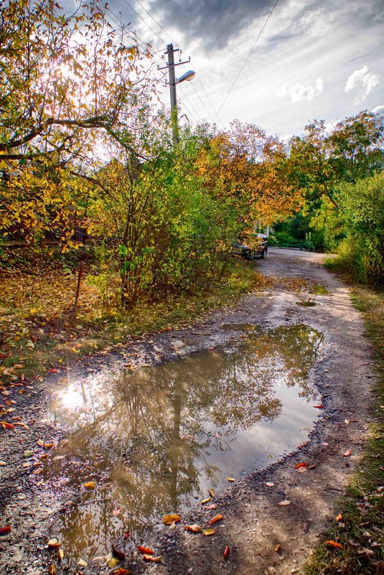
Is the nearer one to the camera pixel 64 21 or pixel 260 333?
pixel 64 21

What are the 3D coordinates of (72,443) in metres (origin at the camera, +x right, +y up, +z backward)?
(-1.29, -1.68, -3.65)

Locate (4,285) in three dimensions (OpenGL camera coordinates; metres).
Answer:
(-6.22, 0.07, -11.30)

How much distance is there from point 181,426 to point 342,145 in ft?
86.5

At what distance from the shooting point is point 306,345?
22.9 feet

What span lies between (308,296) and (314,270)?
8.27 metres

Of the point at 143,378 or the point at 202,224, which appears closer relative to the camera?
the point at 143,378

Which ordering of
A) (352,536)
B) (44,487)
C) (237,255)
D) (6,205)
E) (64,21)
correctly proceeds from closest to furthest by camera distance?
(352,536)
(44,487)
(64,21)
(6,205)
(237,255)

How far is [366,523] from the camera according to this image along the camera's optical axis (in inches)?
99.7

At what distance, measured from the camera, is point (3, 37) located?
4.62 metres

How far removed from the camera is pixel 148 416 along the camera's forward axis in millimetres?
4289

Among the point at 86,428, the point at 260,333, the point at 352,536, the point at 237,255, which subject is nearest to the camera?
the point at 352,536

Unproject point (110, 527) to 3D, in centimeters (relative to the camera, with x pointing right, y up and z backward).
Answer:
(-63, -185, -262)

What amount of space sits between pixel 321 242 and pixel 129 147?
3631 cm

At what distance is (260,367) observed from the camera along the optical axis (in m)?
5.94

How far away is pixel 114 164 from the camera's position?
7.68m

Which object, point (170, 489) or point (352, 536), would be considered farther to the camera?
point (170, 489)

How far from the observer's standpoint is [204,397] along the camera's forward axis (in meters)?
4.84

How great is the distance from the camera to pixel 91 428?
397 cm

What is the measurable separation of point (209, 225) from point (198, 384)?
6.45 metres

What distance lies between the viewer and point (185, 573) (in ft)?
7.33

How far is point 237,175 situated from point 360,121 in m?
14.0

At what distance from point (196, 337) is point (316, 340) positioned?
8.47 ft
